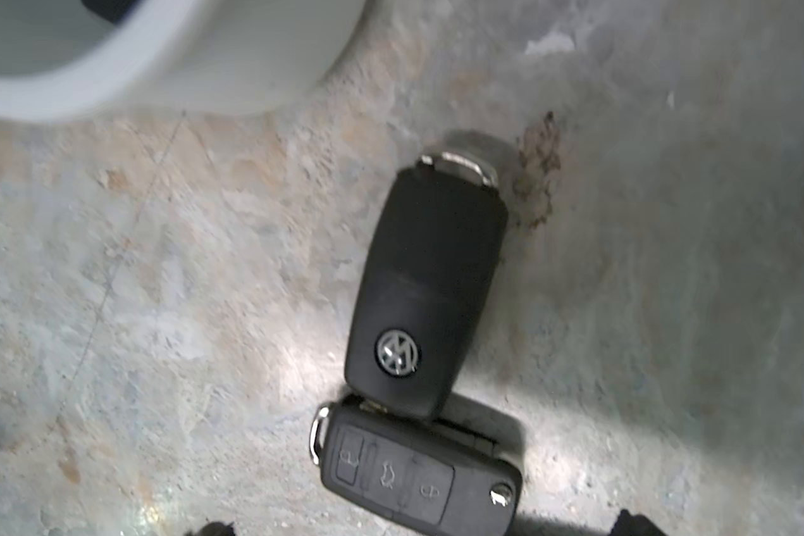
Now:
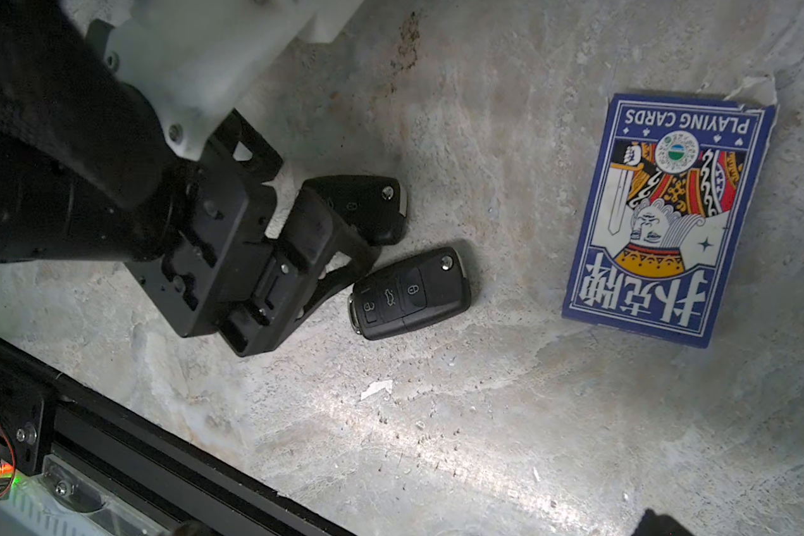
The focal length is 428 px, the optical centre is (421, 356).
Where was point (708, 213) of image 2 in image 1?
out of view
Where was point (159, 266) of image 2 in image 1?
moved
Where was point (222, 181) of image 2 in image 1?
moved
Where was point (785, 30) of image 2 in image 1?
out of view
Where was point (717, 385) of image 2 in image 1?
out of view
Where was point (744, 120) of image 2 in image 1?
out of view
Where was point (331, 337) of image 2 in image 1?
out of view
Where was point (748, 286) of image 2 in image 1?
out of view
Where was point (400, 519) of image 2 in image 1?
out of view
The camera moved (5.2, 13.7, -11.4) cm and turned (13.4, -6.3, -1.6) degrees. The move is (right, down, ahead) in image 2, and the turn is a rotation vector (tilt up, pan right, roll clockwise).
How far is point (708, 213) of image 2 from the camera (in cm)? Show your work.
Match in image 1: out of view, so can't triangulate
Depth ≈ 18.1 cm
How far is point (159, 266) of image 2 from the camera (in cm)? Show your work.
Match in image 1: it moved, so can't triangulate
Depth ≈ 18.1 cm
